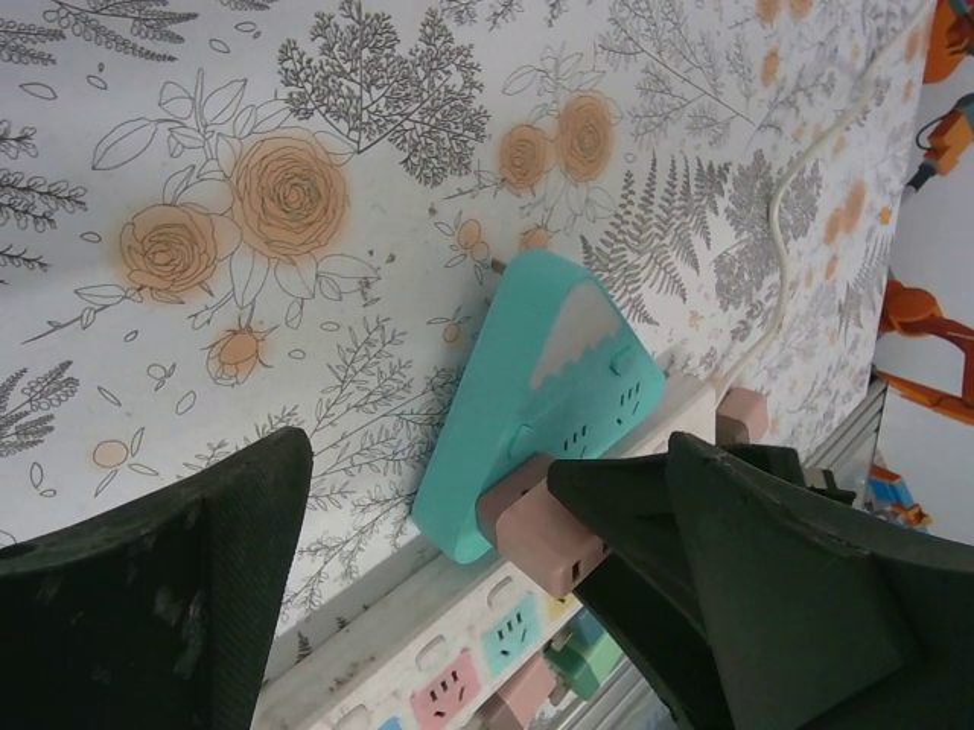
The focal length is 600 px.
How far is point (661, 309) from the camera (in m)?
0.360
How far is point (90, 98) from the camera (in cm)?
15.5
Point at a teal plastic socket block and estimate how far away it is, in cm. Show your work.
Position in the image: (559, 376)
Edges: (427, 468), (616, 306)
Apparent size = √((616 - 427)² + (468 - 306)²) = 249 px
True size ≈ 10.5 cm
Distance from the camera = focal length · true size / apparent size = 600 · 10.5 / 249 = 25.3 cm
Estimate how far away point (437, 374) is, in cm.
25.9
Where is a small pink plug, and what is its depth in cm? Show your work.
Position in the image: (528, 525)
Edges: (505, 479), (581, 580)
Apparent size = √((581 - 505)² + (580 - 479)²) = 126 px
True size ≈ 4.8 cm
Distance from the camera = focal length · true size / apparent size = 600 · 4.8 / 126 = 22.9 cm
